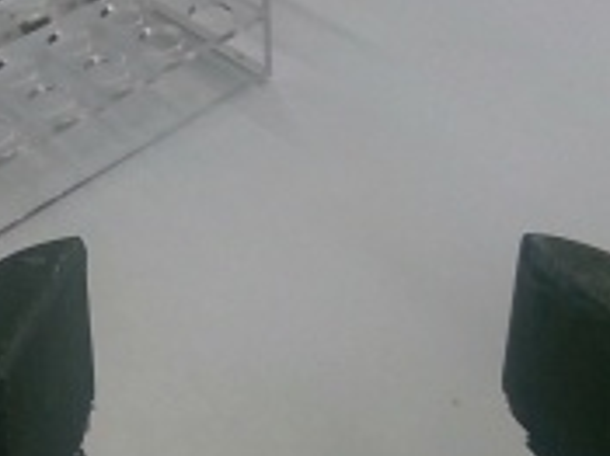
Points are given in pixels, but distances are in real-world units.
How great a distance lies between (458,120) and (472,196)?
42 mm

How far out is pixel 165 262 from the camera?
246 mm

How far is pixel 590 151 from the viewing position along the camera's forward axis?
0.283 metres

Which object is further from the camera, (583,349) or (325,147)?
(325,147)

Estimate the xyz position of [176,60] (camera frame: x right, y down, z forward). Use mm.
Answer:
(-47, -60, 277)

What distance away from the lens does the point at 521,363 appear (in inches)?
3.93

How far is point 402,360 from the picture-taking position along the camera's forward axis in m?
0.220

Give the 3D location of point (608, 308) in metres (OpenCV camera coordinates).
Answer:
(0.032, 0.009, 0.083)

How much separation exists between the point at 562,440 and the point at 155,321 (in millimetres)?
159

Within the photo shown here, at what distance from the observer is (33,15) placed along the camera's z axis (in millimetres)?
228

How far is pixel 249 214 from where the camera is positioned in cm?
26.2

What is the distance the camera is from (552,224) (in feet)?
0.846

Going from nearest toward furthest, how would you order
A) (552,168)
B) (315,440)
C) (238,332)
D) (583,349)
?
(583,349) < (315,440) < (238,332) < (552,168)

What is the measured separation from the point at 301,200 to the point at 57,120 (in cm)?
8.7

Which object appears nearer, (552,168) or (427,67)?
(552,168)

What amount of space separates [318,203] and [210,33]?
3.09 inches

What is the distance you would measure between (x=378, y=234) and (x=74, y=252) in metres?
0.166

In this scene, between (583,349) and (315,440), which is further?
(315,440)

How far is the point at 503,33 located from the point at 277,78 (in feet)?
0.326

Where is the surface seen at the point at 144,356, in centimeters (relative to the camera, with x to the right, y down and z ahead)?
(-4.8, 3.8, 22.1)

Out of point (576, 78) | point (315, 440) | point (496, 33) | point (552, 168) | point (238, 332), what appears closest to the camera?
point (315, 440)

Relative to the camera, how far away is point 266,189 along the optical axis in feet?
0.888

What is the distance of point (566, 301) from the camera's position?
0.296 ft
